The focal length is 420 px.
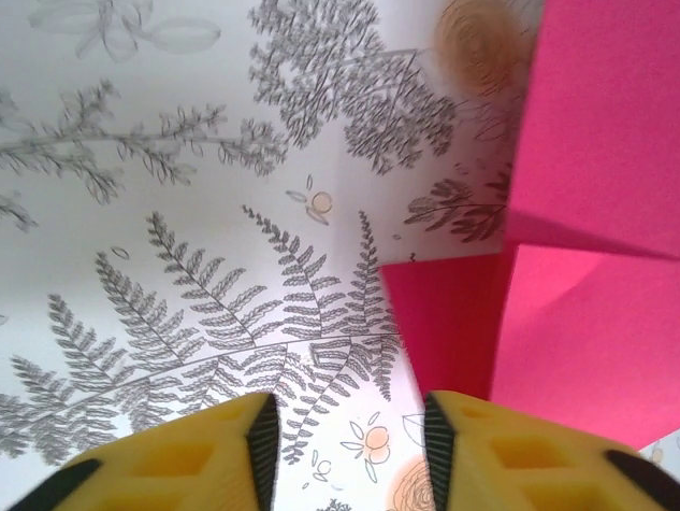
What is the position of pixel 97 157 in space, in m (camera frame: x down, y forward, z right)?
(-0.029, 0.125, -0.073)

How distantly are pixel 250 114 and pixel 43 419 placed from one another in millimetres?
116

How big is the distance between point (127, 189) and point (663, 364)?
0.531ft

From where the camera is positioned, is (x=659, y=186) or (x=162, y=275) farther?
(x=162, y=275)

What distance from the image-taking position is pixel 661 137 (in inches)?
4.24

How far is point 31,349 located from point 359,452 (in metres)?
0.123

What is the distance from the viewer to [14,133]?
0.385 ft

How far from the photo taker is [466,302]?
0.153m

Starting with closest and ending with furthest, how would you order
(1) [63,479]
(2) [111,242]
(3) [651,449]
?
(1) [63,479] < (2) [111,242] < (3) [651,449]

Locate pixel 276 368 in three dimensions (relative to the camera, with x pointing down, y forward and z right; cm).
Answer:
(4.2, 15.4, -2.3)

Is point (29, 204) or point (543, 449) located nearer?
point (543, 449)

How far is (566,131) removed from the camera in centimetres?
11.2

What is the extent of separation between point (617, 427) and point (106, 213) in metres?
0.162

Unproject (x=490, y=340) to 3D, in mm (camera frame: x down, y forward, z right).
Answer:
(24, 118, 43)

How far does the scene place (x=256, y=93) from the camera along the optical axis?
13.9 centimetres

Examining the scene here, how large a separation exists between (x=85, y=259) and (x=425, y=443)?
0.364ft

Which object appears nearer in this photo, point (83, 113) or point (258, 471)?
point (258, 471)

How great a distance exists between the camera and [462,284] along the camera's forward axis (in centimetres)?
16.2

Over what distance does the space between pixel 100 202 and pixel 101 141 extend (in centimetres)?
1.8

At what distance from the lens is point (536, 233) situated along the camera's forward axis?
11.4 cm

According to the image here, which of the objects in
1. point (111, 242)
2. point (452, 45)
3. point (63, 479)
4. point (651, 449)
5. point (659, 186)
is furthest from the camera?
point (651, 449)

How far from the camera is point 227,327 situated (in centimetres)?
14.6

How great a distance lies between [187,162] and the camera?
0.441 ft
